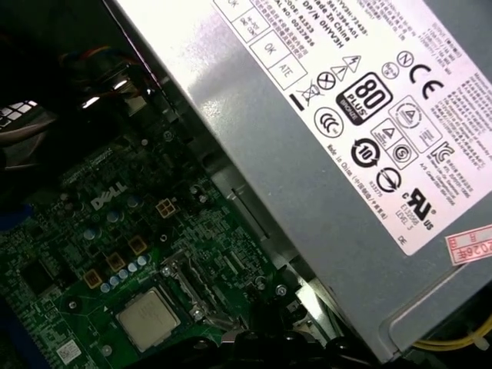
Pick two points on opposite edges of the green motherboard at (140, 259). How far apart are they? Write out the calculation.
Real size ≈ 15.9 cm
Endpoints: (30, 335), (226, 200)
Size in pixels = √((226 − 30)² + (335 − 200)²) = 238 px
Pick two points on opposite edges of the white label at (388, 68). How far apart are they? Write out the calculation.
Real size ≈ 4.2 cm
Endpoints: (310, 129), (443, 26)
Size in pixels = √((443 − 310)² + (129 − 26)²) = 168 px
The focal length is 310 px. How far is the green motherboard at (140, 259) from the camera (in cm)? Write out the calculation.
Distance = focal length × real size ÷ size in pixels = 310 × 15.9 ÷ 238 = 20.7 cm
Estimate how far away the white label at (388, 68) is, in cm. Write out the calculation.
Distance = focal length × real size ÷ size in pixels = 310 × 4.2 ÷ 168 = 7.8 cm
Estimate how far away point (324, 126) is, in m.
0.071
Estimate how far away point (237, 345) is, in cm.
9.8
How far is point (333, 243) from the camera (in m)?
0.070
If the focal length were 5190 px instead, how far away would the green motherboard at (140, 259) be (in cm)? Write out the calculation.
Distance = focal length × real size ÷ size in pixels = 5190 × 15.9 ÷ 238 = 346.7 cm
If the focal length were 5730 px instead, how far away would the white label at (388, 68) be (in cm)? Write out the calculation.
Distance = focal length × real size ÷ size in pixels = 5730 × 4.2 ÷ 168 = 143.2 cm
